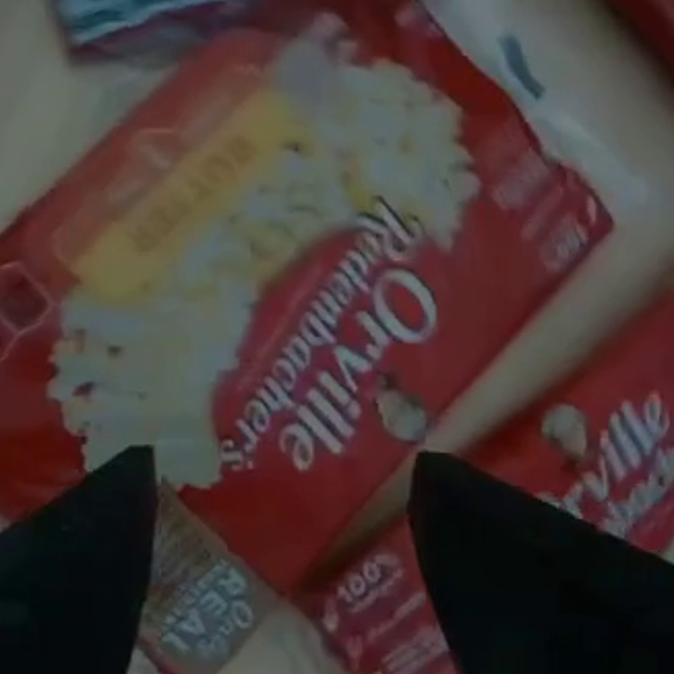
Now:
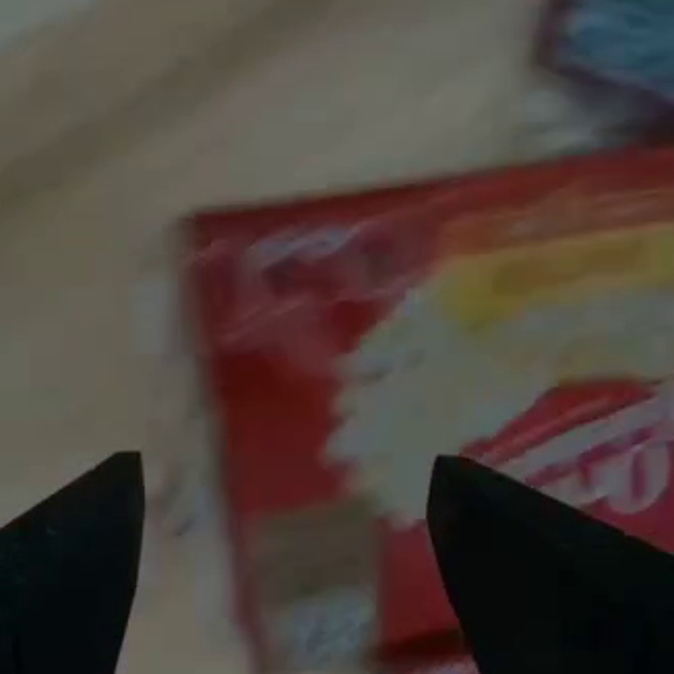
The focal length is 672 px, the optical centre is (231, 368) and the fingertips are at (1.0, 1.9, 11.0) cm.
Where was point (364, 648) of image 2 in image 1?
[270, 602]
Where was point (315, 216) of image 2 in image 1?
out of view
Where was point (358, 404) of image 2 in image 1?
[87, 416]
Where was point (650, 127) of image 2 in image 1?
[193, 38]
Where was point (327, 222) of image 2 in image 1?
out of view
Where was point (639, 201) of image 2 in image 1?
[212, 100]
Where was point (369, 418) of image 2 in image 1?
[108, 419]
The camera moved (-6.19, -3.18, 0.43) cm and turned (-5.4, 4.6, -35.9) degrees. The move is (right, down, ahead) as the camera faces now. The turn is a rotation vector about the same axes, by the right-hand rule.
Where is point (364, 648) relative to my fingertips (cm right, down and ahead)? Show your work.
In image 1: (270, 602)
Lens distortion: small
Corrected for the turn = (270, 602) rotated by (5.4, -4.6, 35.9) degrees = (96, 501)
Shift in x = 96 − 364 = -268 px
Pixels from centre = 96 − 231 = -135 px
Depth = (focal length × move right − pixels from centre × move ahead) / shift = (672 × (-6.19) − (-135) × 0.43) / (-268) = (-4159.68 − (-58.05)) / (-268) = -4101.63 / (-268) = 15.3 cm
Right of the camera = (x − centre x) × depth / focal length = (364 − 231) × 15.3 / 672 = 3.0 cm
Down from the camera = (y − centre y) × depth / focal length = (648 − 368) × 15.3 / 672 = 6.4 cm
From the fingertips = (right, down, depth) − fingertips = (3.0, 6.4, 15.3) − (1.0, 1.9, 11.0) = (2.0, 4.5, 4.3) cm
Is that point where the fingertips would close? no
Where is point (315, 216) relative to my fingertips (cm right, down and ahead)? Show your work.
In image 1: out of view, so can't triangulate
Estimated depth ≈ 12.4 cm
Right of the camera = (x − centre x) × depth / focal length = (315 − 231) × 12.4 / 672 = 1.6 cm
Down from the camera = (y − centre y) × depth / focal length = (216 − 368) × 12.4 / 672 = -2.8 cm
From the fingertips = (right, down, depth) − fingertips = (1.6, -2.8, 12.4) − (1.0, 1.9, 11.0) = (0.6, -4.7, 1.4) cm
Is that point where the fingertips would close? no
